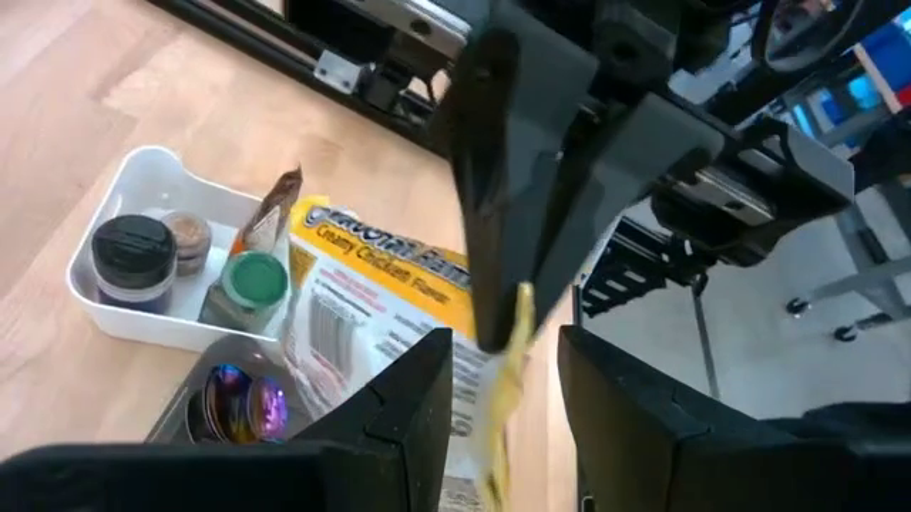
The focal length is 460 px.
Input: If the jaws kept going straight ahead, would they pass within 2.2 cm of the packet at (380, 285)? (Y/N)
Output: N.
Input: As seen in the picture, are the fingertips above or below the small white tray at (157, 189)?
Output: Below.
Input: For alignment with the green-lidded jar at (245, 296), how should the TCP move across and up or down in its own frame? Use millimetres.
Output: Left by 159 mm, down by 76 mm.
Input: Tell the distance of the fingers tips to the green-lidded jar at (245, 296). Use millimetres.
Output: 262 mm.
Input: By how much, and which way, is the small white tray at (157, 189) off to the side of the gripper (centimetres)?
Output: Left by 27.2 cm.
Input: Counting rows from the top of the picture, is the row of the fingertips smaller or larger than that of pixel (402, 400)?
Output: Smaller.
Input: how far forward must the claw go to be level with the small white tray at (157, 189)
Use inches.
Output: 11.6 in.
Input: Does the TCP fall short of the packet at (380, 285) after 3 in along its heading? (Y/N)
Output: N.
